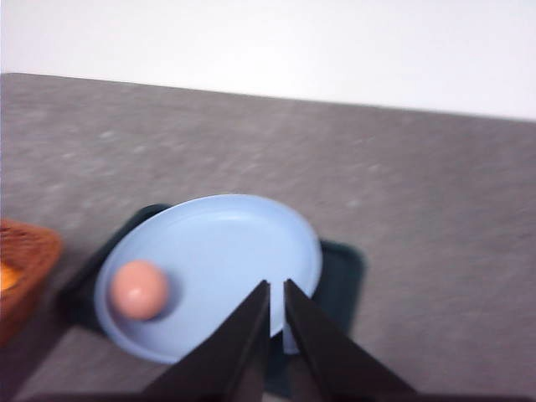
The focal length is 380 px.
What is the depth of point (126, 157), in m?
0.562
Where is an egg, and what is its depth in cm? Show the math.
Position in the image: (138, 288)
Edges: (139, 260), (139, 319)
Size in the image = 319 − 260 = 59 px
Real size ≈ 5.0 cm
Distance from the camera = focal length × real size / size in the image = 380 × 5.0 / 59 = 32.2 cm
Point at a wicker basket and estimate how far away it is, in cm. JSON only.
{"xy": [30, 250], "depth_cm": 34.6}
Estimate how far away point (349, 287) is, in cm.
35.7
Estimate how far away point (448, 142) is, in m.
0.574
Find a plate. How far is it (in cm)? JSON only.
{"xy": [214, 244], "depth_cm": 40.0}
